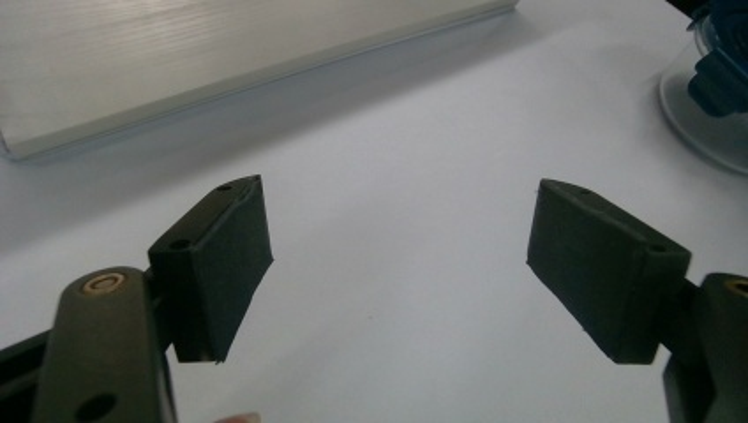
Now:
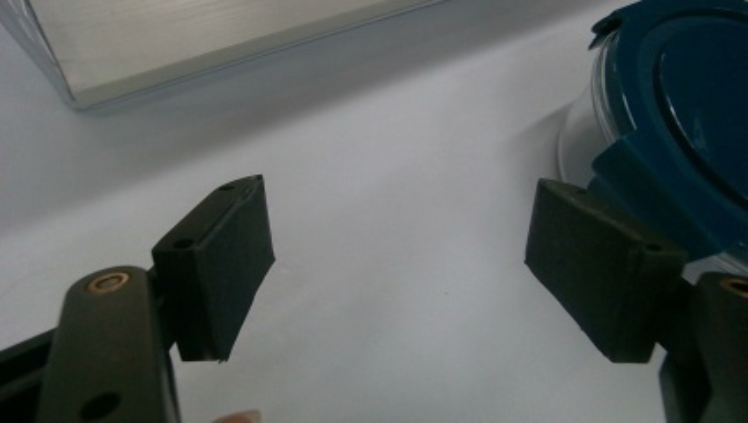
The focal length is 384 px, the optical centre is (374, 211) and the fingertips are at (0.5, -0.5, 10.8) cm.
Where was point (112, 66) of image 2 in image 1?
[50, 119]
